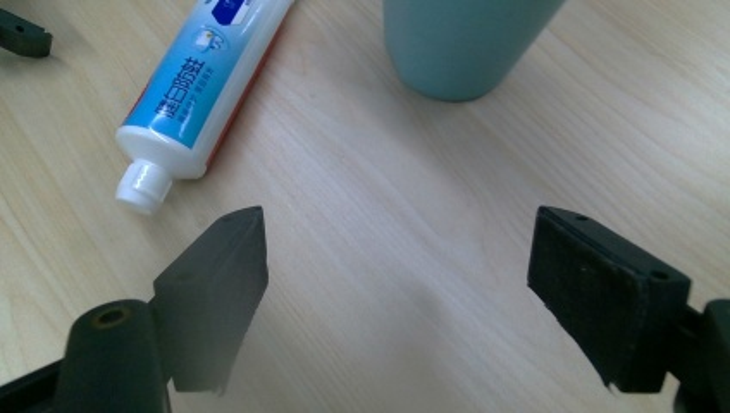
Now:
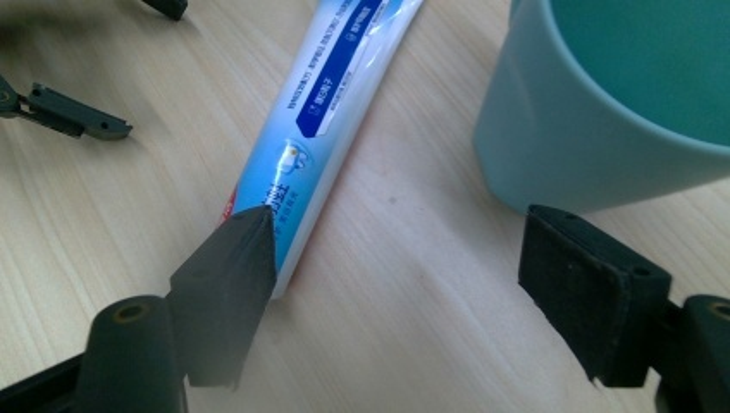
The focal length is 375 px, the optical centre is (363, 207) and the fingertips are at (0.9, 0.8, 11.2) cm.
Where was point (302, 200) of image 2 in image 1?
[218, 76]
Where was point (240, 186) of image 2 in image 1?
[157, 71]
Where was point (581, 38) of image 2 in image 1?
out of view
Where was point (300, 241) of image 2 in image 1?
[219, 118]
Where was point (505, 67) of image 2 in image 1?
out of view
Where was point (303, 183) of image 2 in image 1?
[219, 62]
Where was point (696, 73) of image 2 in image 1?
out of view
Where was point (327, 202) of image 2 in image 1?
[249, 93]
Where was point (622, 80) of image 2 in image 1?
out of view
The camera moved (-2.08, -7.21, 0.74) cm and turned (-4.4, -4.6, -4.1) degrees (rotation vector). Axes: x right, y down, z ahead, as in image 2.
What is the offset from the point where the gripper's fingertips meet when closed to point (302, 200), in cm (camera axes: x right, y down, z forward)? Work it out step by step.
Match in image 1: (218, 76)
Lens distortion: small
Without the rotation = (218, 76) rotated by (4.4, 4.6, 4.1) degrees = (258, 38)
Shift in y = 38 - 200 = -162 px
Pixels from centre = 38 - 207 = -169 px
Depth = (focal length * move down - pixels from centre * move ahead) / shift = (375 * (-7.21) - (-169) * 0.74) / (-162) = (-2703.75 - (-125.06)) / (-162) = -2578.69 / (-162) = 15.9 cm
Right of the camera = (x - centre x) * depth / focal length = (302 - 363) * 15.9 / 375 = -2.6 cm
Down from the camera = (y - centre y) * depth / focal length = (200 - 207) * 15.9 / 375 = -0.3 cm
From the fingertips = (right, down, depth) - fingertips = (-2.6, -0.3, 15.9) - (0.9, 0.8, 11.2) = (-3.5, -1.1, 4.7) cm
If I closed now, would that point be between the fingertips? no
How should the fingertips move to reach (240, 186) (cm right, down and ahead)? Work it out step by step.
Match in image 1: (157, 71)
Lens distortion: small
Without the rotation = (157, 71) rotated by (4.4, 4.6, 4.1) degrees = (200, 30)
Shift in y = 30 - 186 = -156 px
Pixels from centre = 30 - 207 = -177 px
Depth = (focal length * move down - pixels from centre * move ahead) / shift = (375 * (-7.21) - (-177) * 0.74) / (-156) = (-2703.75 - (-130.98)) / (-156) = -2572.77 / (-156) = 16.5 cm
Right of the camera = (x - centre x) * depth / focal length = (240 - 363) * 16.5 / 375 = -5.4 cm
Down from the camera = (y - centre y) * depth / focal length = (186 - 207) * 16.5 / 375 = -0.9 cm
From the fingertips = (right, down, depth) - fingertips = (-5.4, -0.9, 16.5) - (0.9, 0.8, 11.2) = (-6.3, -1.7, 5.3) cm
If I closed now, would that point be between the fingertips? no
